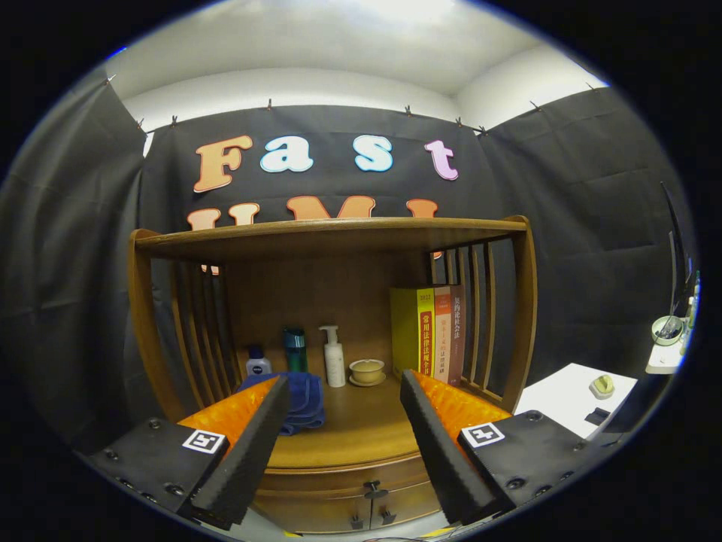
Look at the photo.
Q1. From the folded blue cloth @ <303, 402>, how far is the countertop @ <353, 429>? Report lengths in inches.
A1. Around 4.8 in.

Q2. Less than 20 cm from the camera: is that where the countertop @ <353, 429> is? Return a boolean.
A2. false

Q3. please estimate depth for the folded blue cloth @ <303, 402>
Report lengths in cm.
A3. It's about 41.8 cm away.

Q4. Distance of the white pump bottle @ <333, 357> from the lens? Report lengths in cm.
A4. 60.2 cm.

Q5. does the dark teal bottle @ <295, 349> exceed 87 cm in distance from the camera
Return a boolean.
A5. false

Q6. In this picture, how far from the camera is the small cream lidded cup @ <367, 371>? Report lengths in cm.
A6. About 58.2 cm.

